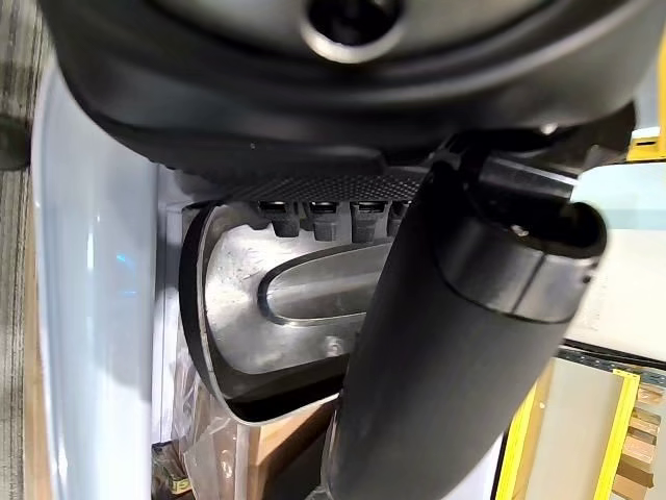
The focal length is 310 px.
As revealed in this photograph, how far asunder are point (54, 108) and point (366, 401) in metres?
0.162

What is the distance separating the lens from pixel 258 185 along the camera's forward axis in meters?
0.078

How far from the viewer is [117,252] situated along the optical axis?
5.95 inches

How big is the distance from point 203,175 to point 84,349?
131mm

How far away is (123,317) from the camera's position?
158 mm

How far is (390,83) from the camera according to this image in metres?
0.045

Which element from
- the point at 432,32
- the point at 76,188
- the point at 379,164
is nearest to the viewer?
the point at 432,32

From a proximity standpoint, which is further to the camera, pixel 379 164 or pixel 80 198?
pixel 80 198

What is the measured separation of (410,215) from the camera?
0.071m

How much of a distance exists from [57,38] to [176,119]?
18mm

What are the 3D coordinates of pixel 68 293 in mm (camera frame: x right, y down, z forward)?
(-126, 13, 142)

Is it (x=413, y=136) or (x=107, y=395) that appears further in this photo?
(x=107, y=395)

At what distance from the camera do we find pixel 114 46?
44mm

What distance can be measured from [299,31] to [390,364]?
70 mm

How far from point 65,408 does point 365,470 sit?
0.156 m

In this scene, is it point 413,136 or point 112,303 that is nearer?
point 413,136

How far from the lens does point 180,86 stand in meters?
0.049

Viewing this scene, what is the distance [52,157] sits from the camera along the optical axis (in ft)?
0.431

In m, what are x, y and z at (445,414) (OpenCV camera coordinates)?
(0.023, 0.036, 0.075)

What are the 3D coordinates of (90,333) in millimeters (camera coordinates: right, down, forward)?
(-122, 33, 148)

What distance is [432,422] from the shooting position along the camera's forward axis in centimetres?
7.8

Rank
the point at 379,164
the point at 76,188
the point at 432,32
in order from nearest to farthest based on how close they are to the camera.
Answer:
the point at 432,32
the point at 379,164
the point at 76,188

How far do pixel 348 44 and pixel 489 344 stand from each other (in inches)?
2.25
